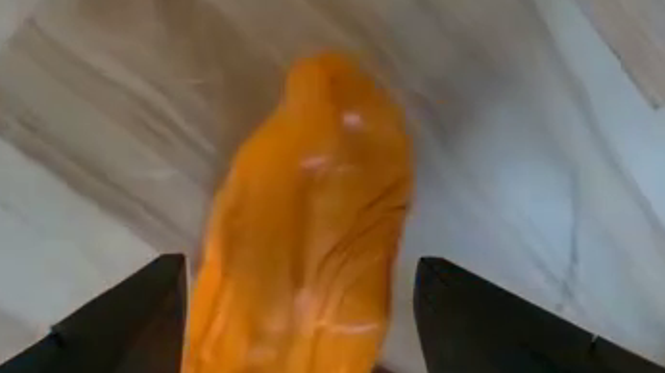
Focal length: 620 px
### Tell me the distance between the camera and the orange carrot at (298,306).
4.3 inches, roughly.

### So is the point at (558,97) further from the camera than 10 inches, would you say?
no

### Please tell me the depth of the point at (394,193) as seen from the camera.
Close to 4.4 inches.

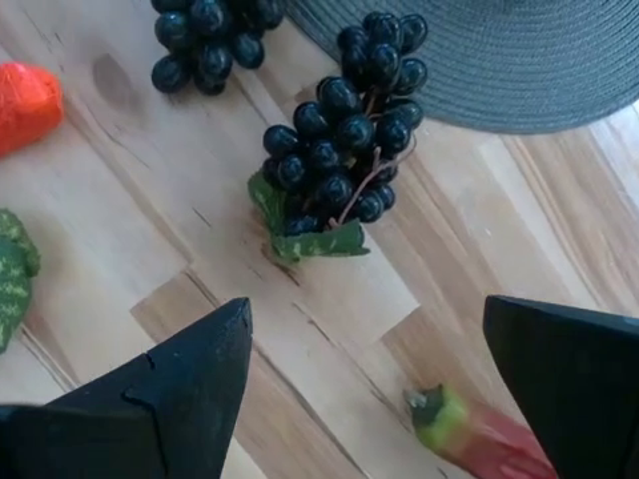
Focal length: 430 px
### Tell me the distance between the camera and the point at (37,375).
8.9 inches, roughly.

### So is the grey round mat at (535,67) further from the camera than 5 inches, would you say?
yes

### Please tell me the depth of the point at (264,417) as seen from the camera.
Close to 9.7 inches.

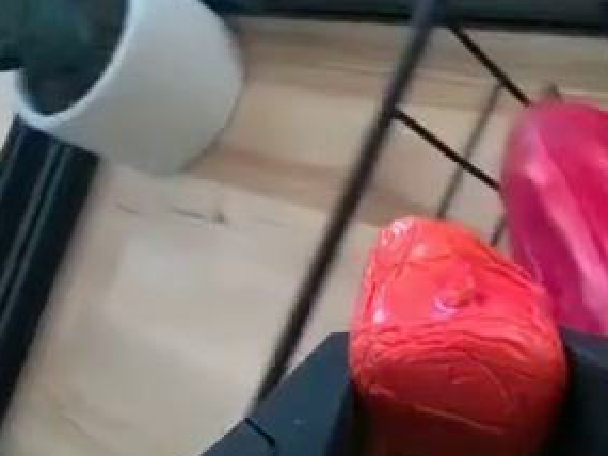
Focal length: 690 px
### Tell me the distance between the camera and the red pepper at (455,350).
3.2 inches, roughly.

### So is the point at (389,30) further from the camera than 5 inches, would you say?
yes

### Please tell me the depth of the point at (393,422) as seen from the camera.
Close to 3.3 inches.

